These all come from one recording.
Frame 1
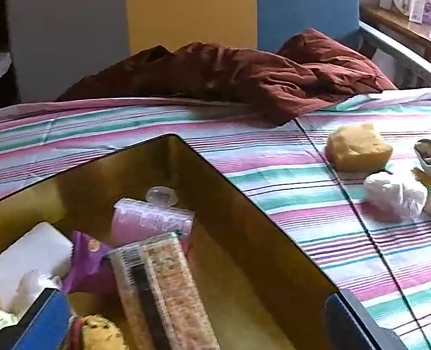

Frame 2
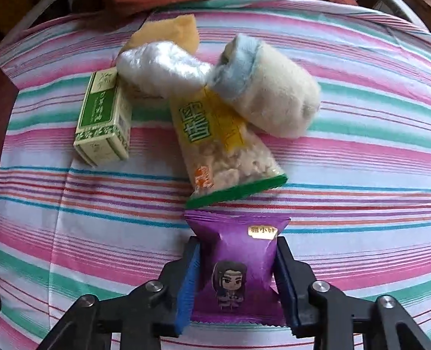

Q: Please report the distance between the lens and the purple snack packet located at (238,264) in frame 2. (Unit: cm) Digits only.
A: 9.6
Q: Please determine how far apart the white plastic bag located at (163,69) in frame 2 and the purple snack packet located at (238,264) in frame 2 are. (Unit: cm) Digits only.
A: 11.3
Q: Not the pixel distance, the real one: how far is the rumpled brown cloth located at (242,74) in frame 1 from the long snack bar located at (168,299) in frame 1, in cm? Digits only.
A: 33.6
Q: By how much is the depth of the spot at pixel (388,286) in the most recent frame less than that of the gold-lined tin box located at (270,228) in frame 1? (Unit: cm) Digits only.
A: 13.4
